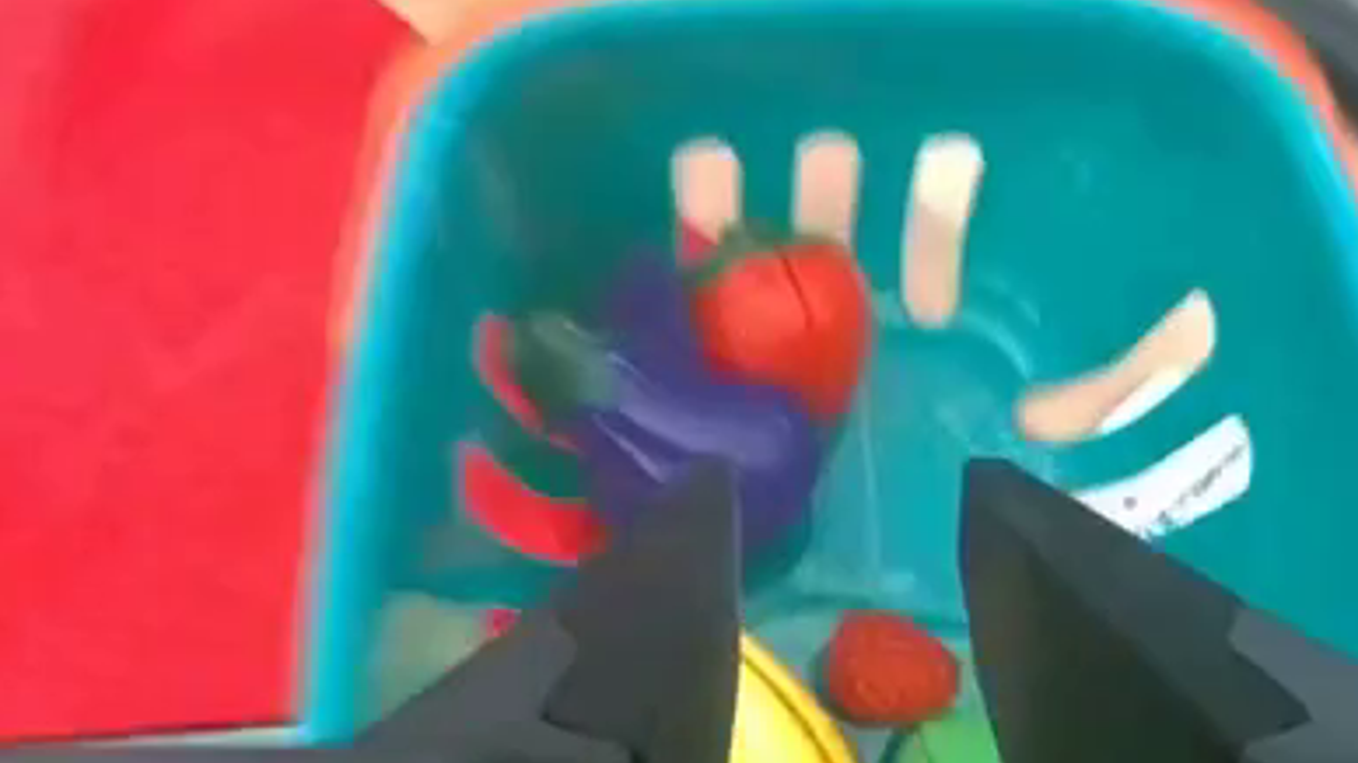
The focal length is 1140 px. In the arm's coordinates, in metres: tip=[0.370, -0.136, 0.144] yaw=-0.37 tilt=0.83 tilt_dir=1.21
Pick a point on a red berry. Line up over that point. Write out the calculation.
Red berry: pixel (887, 659)
Where the gripper would land: (803, 717)
Error right in the picture ≈ 0.016 m
Error up in the picture ≈ 0.013 m
Picture right, in the arm's axes = (cos(yaw), sin(yaw)) = (cos(-0.37), sin(-0.37)) = (0.932, -0.362)
Picture up, in the arm's axes = (-sin(yaw), cos(yaw)) = (0.362, 0.932)
Move = error right × picture right + error up × picture up = 0.016 × (0.932, -0.362) + 0.013 × (0.362, 0.932) = (0.020, 0.006) m
Target = tip + move = (0.370, -0.136) + (0.020, 0.006) = (0.390, -0.130) m
Length of the move = √(0.020² + 0.006²) = 0.021 m
Already lined up (within 0.02 m)? 0.021 ≥ 0.02, so no
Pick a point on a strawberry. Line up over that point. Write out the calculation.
Strawberry: pixel (785, 316)
Where the gripper would land: (803, 717)
Error right in the picture ≈ -0.003 m
Error up in the picture ≈ 0.077 m
Picture right, in the arm's axes = (cos(yaw), sin(yaw)) = (cos(-0.37), sin(-0.37)) = (0.932, -0.362)
Picture up, in the arm's axes = (-sin(yaw), cos(yaw)) = (0.362, 0.932)
Move = error right × picture right + error up × picture up = -0.003 × (0.932, -0.362) + 0.077 × (0.362, 0.932) = (0.025, 0.073) m
Target = tip + move = (0.370, -0.136) + (0.025, 0.073) = (0.395, -0.063) m
Length of the move = √(0.025² + 0.073²) = 0.077 m
Already lined up (within 0.02 m)? 0.077 ≥ 0.02, so no
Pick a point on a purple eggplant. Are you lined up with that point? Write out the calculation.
Purple eggplant: pixel (677, 414)
Where the gripper would land: (803, 717)
Error right in the picture ≈ -0.026 m
Error up in the picture ≈ 0.058 m
Picture right, in the arm's axes = (cos(yaw), sin(yaw)) = (cos(-0.37), sin(-0.37)) = (0.932, -0.362)
Picture up, in the arm's axes = (-sin(yaw), cos(yaw)) = (0.362, 0.932)
Move = error right × picture right + error up × picture up = -0.026 × (0.932, -0.362) + 0.058 × (0.362, 0.932) = (-0.003, 0.063) m
Target = tip + move = (0.370, -0.136) + (-0.003, 0.063) = (0.367, -0.073) m
Length of the move = √((-0.003)² + 0.063²) = 0.063 m
Lined up (within 0.02 m)? 0.063 ≥ 0.02, so no
